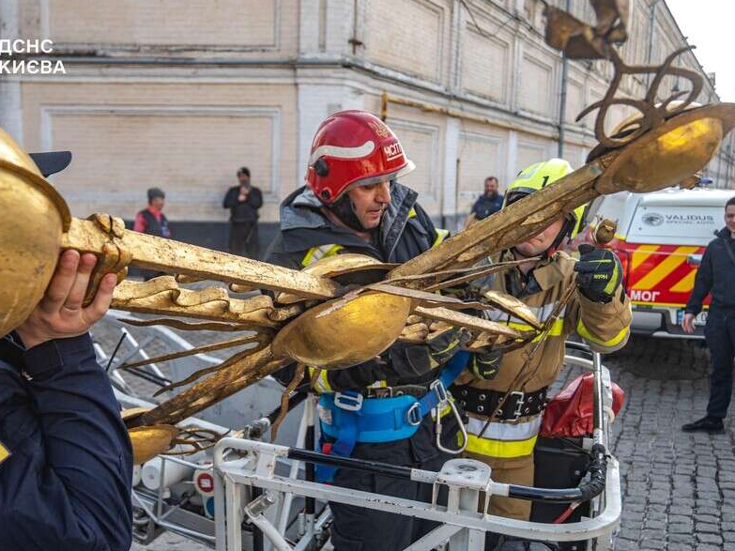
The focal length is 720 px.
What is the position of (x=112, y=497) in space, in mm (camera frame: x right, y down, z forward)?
(-475, 412, 1327)

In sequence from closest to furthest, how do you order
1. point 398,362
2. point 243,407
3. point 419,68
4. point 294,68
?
point 398,362, point 243,407, point 294,68, point 419,68

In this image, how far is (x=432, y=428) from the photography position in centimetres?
278

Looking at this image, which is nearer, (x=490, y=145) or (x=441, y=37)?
(x=441, y=37)

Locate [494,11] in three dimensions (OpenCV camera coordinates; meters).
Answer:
(3.21, -6.68, 18.16)

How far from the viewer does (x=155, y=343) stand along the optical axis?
7.91 metres

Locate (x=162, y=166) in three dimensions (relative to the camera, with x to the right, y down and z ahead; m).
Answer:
(-3.63, -1.93, 12.69)

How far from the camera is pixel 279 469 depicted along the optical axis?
139 inches

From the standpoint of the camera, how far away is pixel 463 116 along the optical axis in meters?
17.3

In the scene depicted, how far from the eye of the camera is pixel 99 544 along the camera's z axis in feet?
4.25

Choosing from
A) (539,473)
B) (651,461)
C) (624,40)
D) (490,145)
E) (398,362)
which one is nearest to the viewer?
(624,40)

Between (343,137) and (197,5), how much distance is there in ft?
35.9

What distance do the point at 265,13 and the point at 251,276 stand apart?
1203 cm

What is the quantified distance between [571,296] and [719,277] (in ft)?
13.4

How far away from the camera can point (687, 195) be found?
7.44 metres

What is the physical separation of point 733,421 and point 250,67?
30.9ft

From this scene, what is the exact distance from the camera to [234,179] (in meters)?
12.8

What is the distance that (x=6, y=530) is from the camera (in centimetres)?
122

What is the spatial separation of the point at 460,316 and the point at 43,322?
85 cm

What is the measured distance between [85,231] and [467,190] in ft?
57.6

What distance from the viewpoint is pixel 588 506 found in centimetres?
248

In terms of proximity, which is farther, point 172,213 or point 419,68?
point 419,68

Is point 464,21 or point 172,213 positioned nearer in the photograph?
point 172,213
